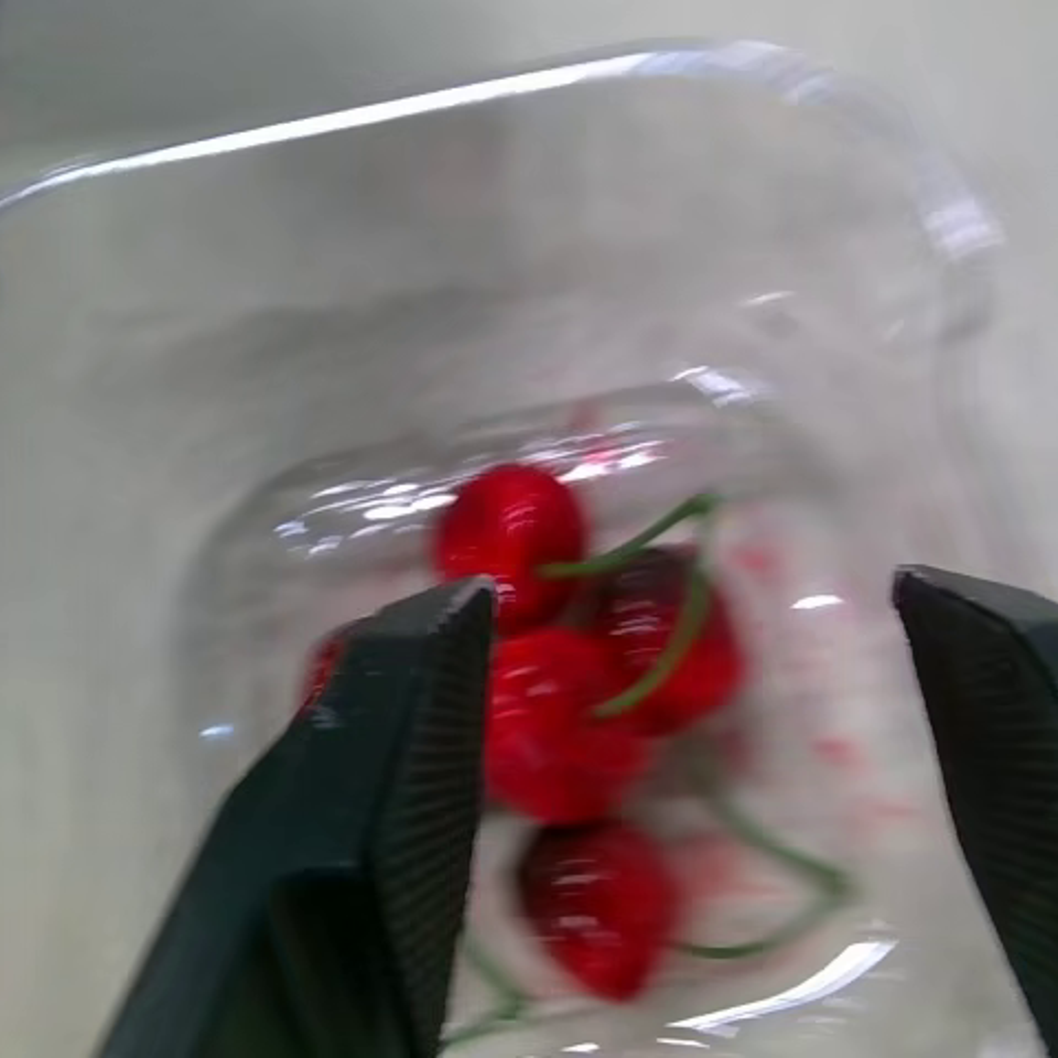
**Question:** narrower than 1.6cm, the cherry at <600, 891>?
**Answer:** No.

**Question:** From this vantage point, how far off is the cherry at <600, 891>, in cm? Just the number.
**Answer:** 14.1

